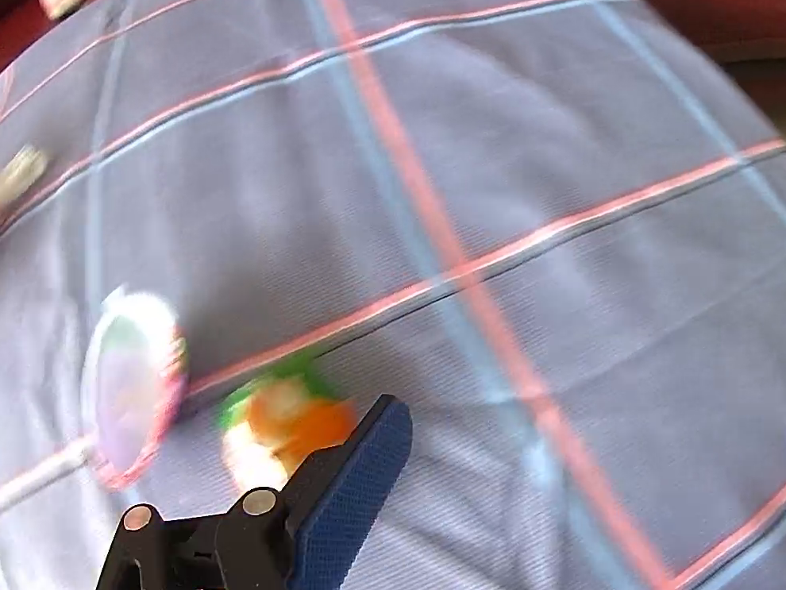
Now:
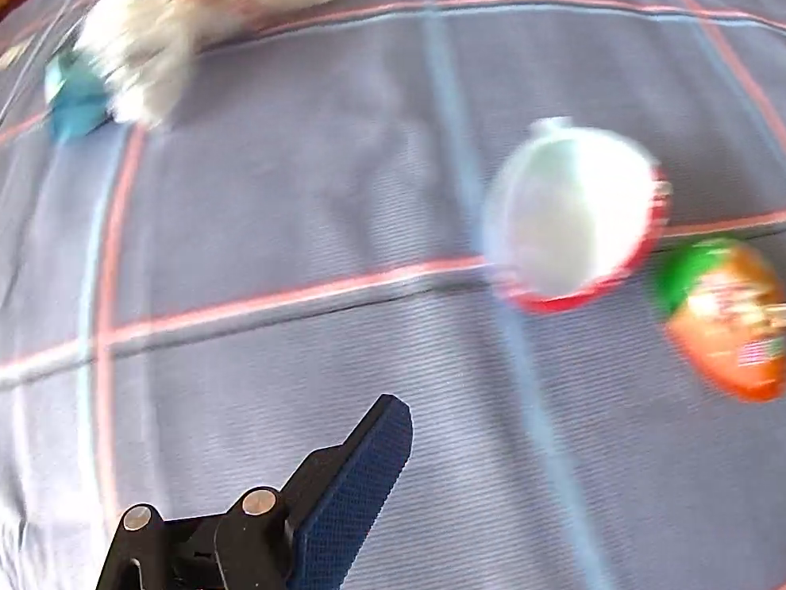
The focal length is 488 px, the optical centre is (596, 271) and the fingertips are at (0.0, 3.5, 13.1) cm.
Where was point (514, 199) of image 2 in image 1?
[112, 373]
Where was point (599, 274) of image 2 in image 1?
[145, 447]
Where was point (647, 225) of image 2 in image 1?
[167, 393]
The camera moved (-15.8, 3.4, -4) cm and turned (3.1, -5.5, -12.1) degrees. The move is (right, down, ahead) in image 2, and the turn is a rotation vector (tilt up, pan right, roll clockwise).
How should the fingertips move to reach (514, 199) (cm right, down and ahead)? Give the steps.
In image 1: (112, 373)
Lens distortion: too large to triangulate
Depth: about 16.4 cm
Right of the camera = (x - centre x) * depth / focal length = (514 - 596) * 16.4 / 488 = -2.8 cm
Down from the camera = (y - centre y) * depth / focal length = (199 - 271) * 16.4 / 488 = -2.4 cm
From the fingertips = (right, down, depth) - fingertips = (-2.8, -2.4, 16.4) - (0.0, 3.5, 13.1) = (-2.8, -5.9, 3.3) cm
Is that point where the fingertips would close? no
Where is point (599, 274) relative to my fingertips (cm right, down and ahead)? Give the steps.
In image 1: (145, 447)
Lens distortion: too large to triangulate
Depth: about 15.7 cm
Right of the camera = (x - centre x) * depth / focal length = (599 - 596) * 15.7 / 488 = 0.1 cm
Down from the camera = (y - centre y) * depth / focal length = (274 - 271) * 15.7 / 488 = 0.1 cm
From the fingertips = (right, down, depth) - fingertips = (0.1, 0.1, 15.7) - (0.0, 3.5, 13.1) = (0.1, -3.4, 2.6) cm
Is that point where the fingertips would close? no
